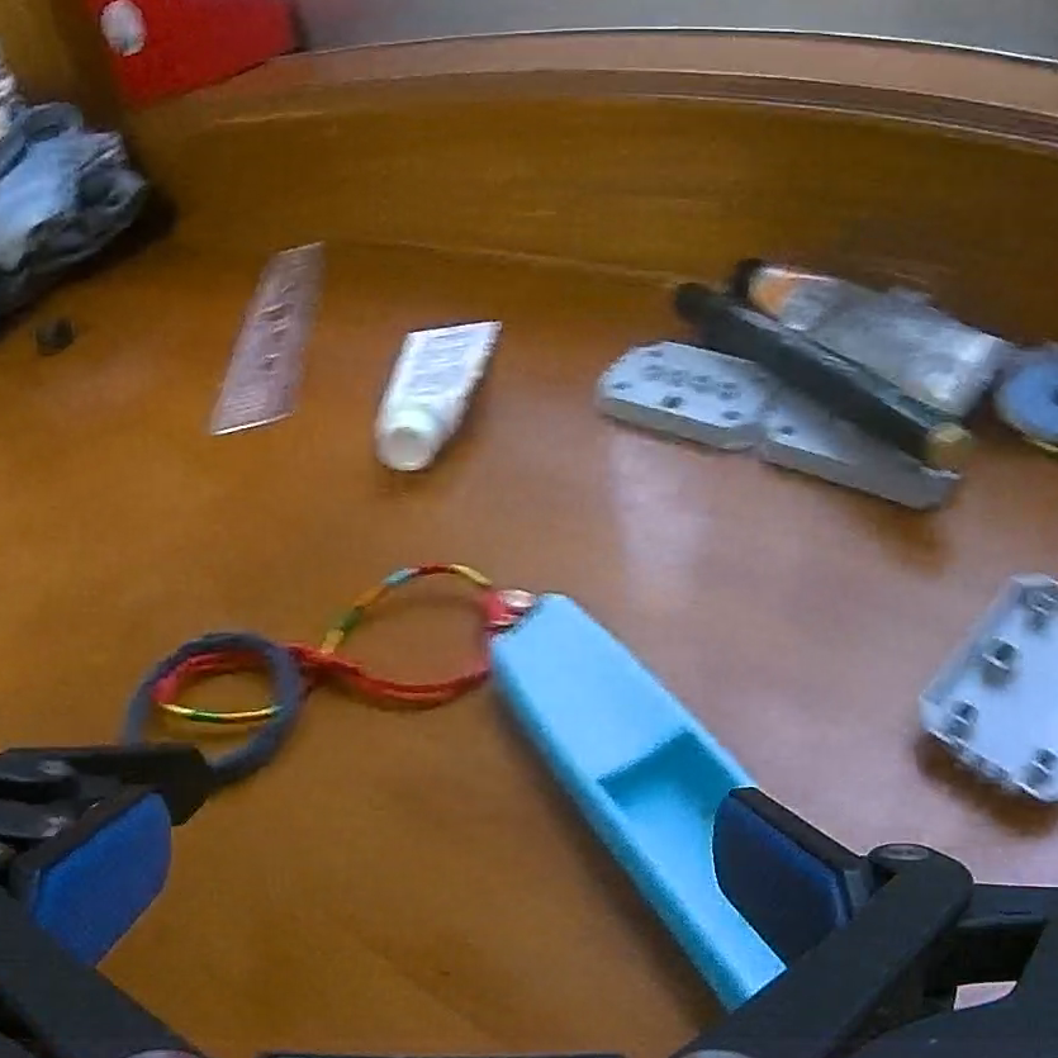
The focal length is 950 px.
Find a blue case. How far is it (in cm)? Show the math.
Pixel: (626, 769)
Endpoints: (593, 835), (718, 744)
Size in pixels = sqrt((718 - 593)**2 + (835 - 744)**2) = 155 px
Real size ~ 3.5 cm
Distance = focal length * real size / size in pixels = 950 * 3.5 / 155 = 21.5 cm
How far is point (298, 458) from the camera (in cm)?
36.4
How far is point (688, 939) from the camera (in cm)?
17.6
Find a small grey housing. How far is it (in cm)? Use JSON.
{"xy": [1032, 693], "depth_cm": 19.9}
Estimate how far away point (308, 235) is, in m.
0.55
